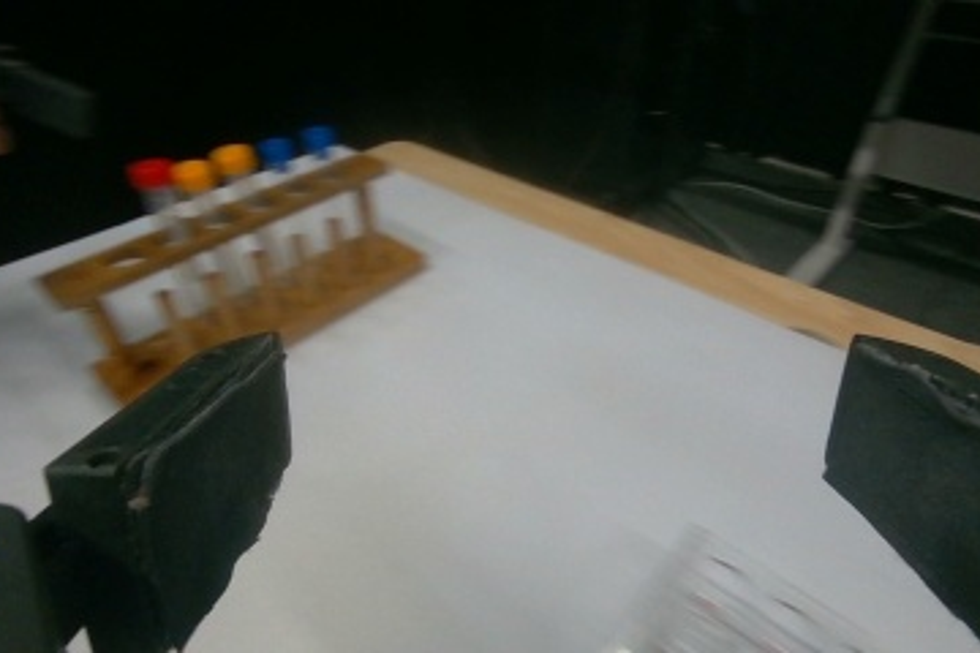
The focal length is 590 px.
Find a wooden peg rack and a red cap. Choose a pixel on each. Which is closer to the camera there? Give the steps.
Wooden peg rack: at (311, 284), depth ≈ 42.3 cm
Red cap: at (148, 172), depth ≈ 33.8 cm
Comparison: 33.8 < 42.3
Closer to the camera: red cap
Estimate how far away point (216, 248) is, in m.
0.385
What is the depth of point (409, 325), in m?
0.439
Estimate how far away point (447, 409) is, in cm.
37.1
